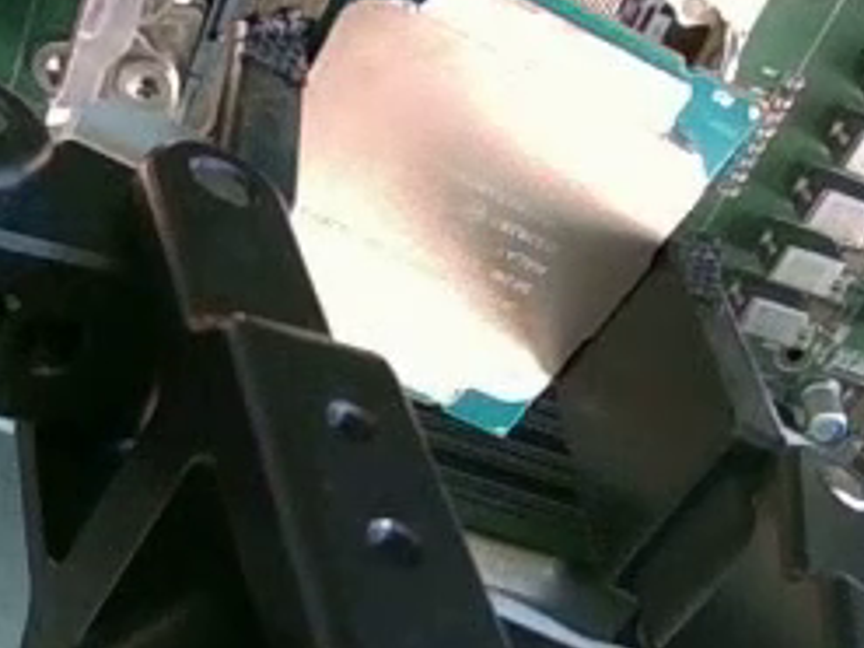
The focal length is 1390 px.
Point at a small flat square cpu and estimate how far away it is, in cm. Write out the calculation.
Location: (501, 169)
Opposite edges: (302, 96), (639, 276)
Size in the image = sqrt((639 - 302)**2 + (276 - 96)**2) = 382 px
Real size ~ 4.2 cm
Depth = focal length * real size / size in the image = 1390 * 4.2 / 382 = 15.3 cm
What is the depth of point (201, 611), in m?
0.08
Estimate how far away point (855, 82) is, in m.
0.20
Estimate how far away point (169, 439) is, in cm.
9.3
